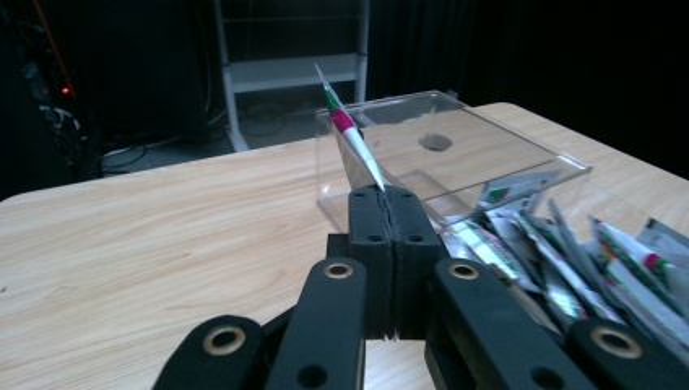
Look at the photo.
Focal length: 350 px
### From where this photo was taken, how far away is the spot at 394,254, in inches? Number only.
3.2

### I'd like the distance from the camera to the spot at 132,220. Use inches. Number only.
14.5

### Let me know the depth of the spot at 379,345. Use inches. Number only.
10.5

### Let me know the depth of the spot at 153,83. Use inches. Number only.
57.2

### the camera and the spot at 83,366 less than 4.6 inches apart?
No

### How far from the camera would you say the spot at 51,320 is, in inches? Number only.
10.6

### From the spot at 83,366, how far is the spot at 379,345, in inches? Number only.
8.2

